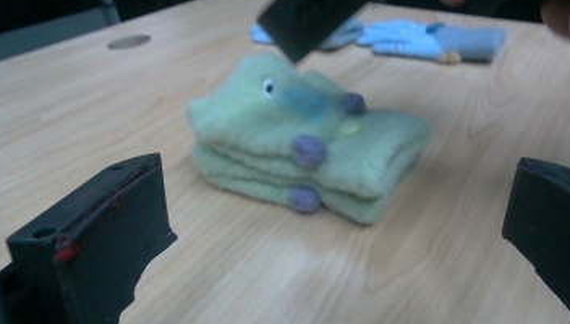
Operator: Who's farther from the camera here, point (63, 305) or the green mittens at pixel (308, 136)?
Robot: green mittens at pixel (308, 136)
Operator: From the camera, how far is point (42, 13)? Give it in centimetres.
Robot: 141.2
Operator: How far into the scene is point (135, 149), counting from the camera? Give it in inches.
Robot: 9.4
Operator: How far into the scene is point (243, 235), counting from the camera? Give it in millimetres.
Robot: 170
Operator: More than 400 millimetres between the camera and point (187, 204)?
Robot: No.
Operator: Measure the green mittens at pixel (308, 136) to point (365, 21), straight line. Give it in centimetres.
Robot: 30.1
